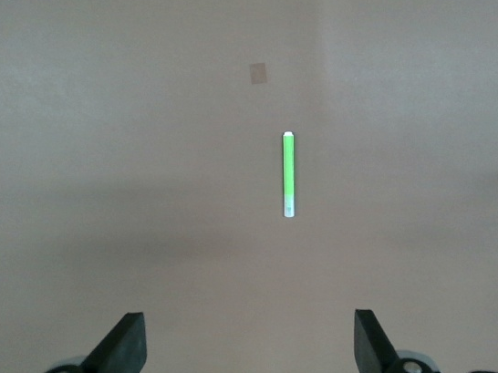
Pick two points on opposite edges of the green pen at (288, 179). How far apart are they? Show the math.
Physical size ~ 13.3 cm
Edge pixels: (288, 131), (288, 216)
Size in pixels = 216 - 131 = 85 px
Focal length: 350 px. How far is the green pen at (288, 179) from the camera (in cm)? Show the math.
Depth = focal length * physical size / size in pixels = 350 * 13.3 / 85 = 54.8 cm
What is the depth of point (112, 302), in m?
0.579
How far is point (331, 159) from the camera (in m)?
0.552
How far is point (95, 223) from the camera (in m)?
0.558
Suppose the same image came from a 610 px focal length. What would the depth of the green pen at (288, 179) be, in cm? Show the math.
Depth = focal length * physical size / size in pixels = 610 * 13.3 / 85 = 95.4 cm
